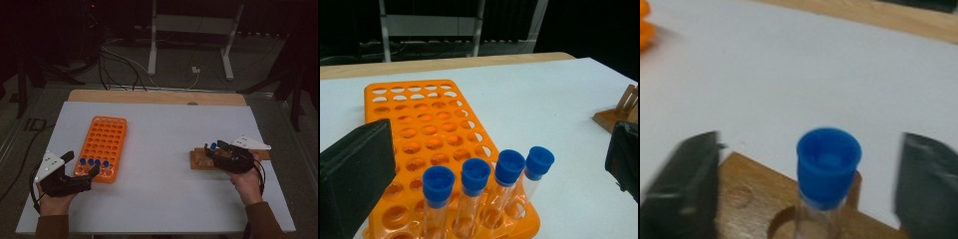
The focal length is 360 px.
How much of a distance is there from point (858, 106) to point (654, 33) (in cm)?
23.2

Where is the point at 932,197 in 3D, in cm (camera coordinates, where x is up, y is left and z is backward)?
(-1.6, -2.8, -7.6)

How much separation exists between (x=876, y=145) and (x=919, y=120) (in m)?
0.043

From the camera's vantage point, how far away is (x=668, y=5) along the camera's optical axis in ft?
1.515

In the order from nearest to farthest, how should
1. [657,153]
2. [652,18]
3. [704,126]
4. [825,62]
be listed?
1. [657,153]
2. [704,126]
3. [825,62]
4. [652,18]

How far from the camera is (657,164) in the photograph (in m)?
0.259

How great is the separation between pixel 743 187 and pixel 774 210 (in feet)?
0.053

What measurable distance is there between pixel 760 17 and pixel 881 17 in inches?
5.68

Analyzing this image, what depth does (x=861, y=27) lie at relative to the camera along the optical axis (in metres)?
0.390

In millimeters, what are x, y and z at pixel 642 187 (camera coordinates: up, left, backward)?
(-47, 110, -242)

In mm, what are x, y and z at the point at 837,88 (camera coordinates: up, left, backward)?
(27, -32, -315)

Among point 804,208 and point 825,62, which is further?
point 825,62

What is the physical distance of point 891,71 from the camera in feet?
1.077

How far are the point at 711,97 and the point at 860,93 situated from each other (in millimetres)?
128

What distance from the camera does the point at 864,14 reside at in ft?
1.486

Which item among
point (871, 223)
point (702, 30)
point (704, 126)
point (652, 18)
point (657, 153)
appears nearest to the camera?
point (871, 223)

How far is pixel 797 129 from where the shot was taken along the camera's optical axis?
0.917 feet

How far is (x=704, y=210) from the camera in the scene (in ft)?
0.252

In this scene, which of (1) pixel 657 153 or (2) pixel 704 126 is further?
(2) pixel 704 126

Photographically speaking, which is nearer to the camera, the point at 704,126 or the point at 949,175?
the point at 949,175

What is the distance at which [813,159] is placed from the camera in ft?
0.270

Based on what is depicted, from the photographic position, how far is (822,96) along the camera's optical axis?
1.009ft

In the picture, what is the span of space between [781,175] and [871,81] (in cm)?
20.3
